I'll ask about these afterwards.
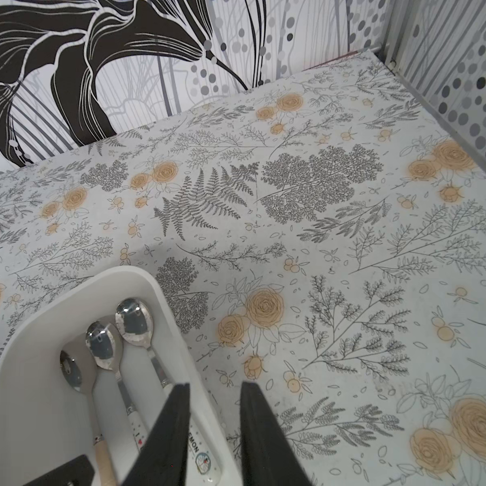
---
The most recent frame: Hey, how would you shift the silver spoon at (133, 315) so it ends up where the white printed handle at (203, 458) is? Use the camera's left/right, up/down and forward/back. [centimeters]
right 7.6 centimeters, down 9.6 centimeters and back 6.0 centimeters
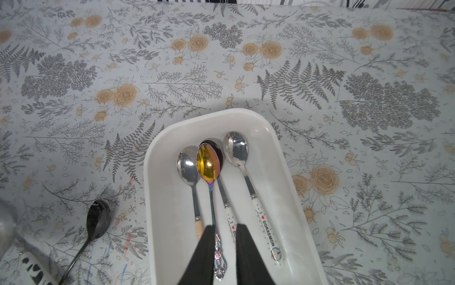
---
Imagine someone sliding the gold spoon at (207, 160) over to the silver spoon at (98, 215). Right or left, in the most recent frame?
left
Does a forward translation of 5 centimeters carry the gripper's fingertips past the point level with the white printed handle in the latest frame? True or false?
false
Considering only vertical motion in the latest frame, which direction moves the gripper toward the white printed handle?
down
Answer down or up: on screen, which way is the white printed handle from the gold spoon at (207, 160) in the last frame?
down
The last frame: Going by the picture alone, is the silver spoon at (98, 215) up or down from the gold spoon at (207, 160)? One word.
down
